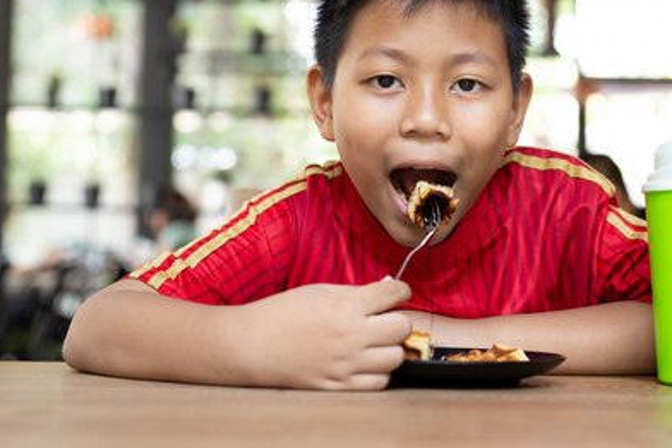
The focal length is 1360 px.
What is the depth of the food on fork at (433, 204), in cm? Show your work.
Opposite edges: (407, 203), (458, 203)
Physical span ≈ 4.2 cm
Span in pixels = 458 - 407 = 51 px
Distance = focal length · physical span / span in pixels = 1360 · 4.2 / 51 = 112.0 cm
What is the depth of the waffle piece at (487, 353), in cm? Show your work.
Opposite edges: (445, 359), (528, 359)
Physical span ≈ 5.7 cm
Span in pixels = 528 - 445 = 83 px
Distance = focal length · physical span / span in pixels = 1360 · 5.7 / 83 = 93.4 cm
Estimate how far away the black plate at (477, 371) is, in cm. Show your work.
Opposite edges: (397, 367), (556, 367)
Physical span ≈ 10.2 cm
Span in pixels = 556 - 397 = 159 px
Distance = focal length · physical span / span in pixels = 1360 · 10.2 / 159 = 87.2 cm
